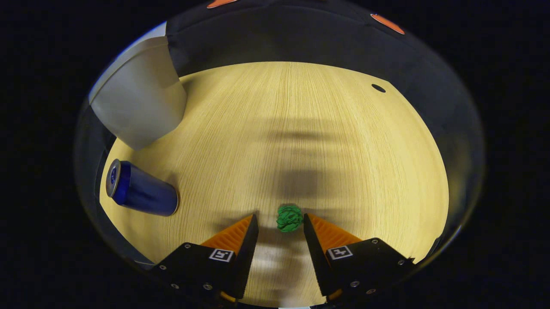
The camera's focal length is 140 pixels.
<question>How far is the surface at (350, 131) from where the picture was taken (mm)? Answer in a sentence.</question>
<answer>The surface at (350, 131) appears at a camera distance of 196 mm.</answer>
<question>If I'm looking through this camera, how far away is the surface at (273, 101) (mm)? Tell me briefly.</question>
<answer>The surface at (273, 101) is at a depth of 241 mm.</answer>
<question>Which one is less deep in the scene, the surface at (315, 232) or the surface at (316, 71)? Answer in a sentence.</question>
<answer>Comparing how far the surface at (315, 232) and the surface at (316, 71) are from the camera, the nearer is the surface at (315, 232).</answer>
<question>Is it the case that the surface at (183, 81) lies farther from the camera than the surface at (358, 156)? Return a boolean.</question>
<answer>True</answer>
